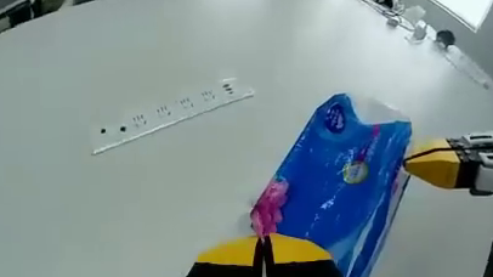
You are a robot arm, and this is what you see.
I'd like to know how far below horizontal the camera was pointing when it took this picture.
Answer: approx. 50°
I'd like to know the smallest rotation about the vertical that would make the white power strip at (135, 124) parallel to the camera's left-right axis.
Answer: approx. 36°
